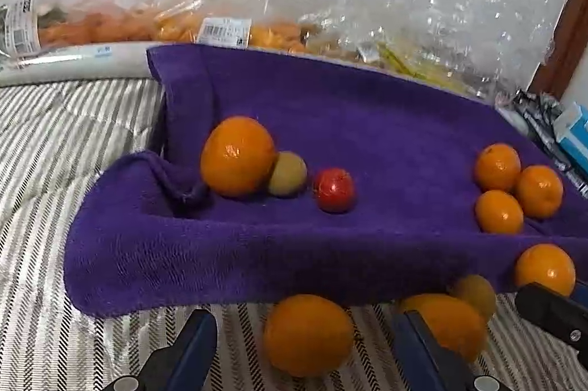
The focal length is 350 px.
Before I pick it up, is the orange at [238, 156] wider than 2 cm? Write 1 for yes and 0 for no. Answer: 1
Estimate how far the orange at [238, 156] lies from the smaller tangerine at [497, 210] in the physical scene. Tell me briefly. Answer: They're about 16.4 cm apart.
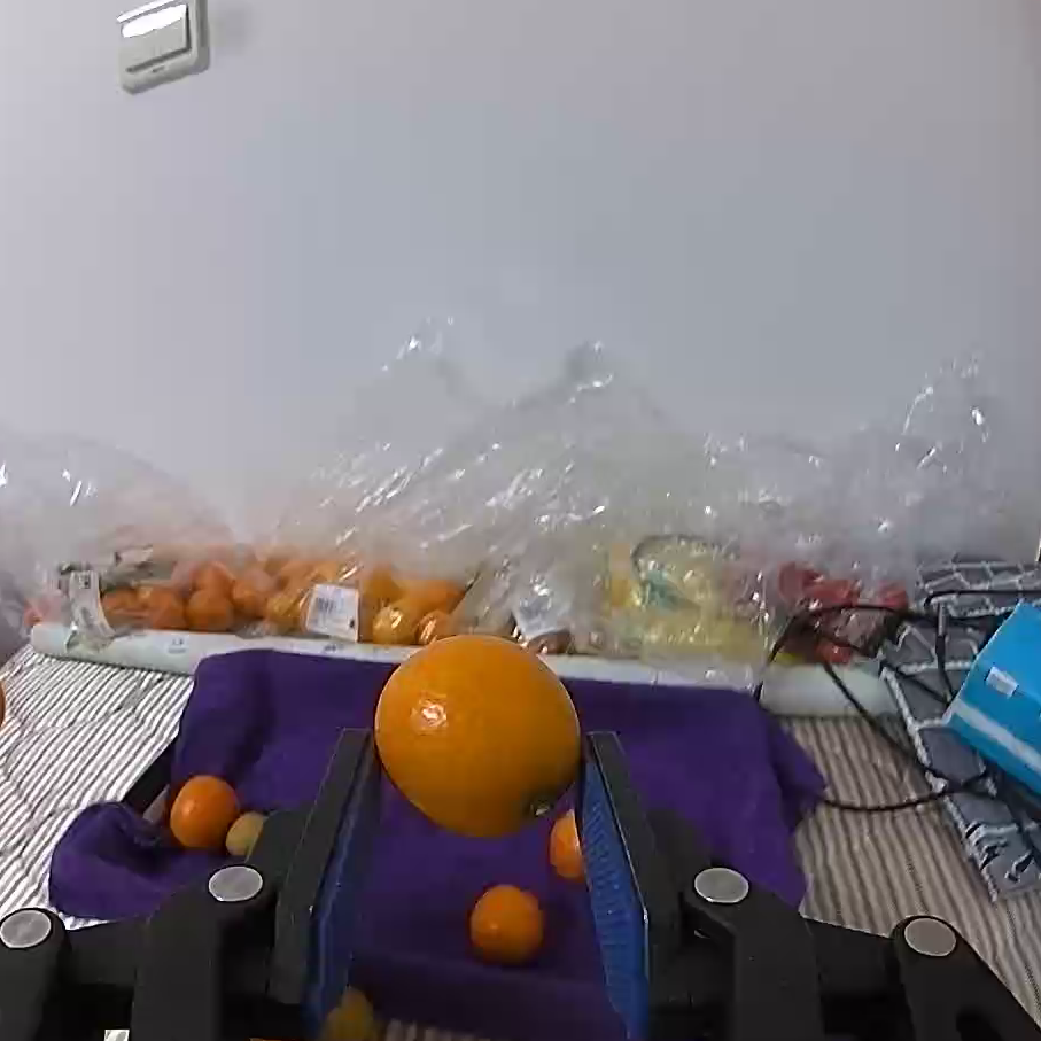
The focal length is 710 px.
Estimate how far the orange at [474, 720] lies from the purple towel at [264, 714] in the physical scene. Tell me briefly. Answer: They're about 36.6 cm apart.
